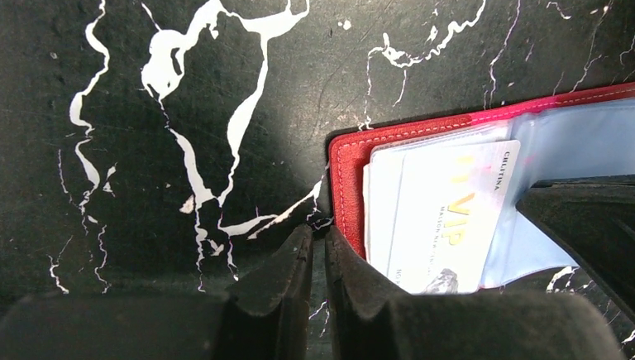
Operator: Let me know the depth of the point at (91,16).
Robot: Around 9.8 centimeters.
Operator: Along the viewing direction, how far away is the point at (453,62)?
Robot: Around 13.1 centimeters.
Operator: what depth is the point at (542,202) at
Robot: Around 14.7 centimeters.
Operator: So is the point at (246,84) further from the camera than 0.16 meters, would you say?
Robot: No.
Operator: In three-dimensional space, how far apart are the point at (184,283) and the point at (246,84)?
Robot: Around 8.5 centimeters.
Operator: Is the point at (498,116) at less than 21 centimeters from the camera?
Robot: Yes.
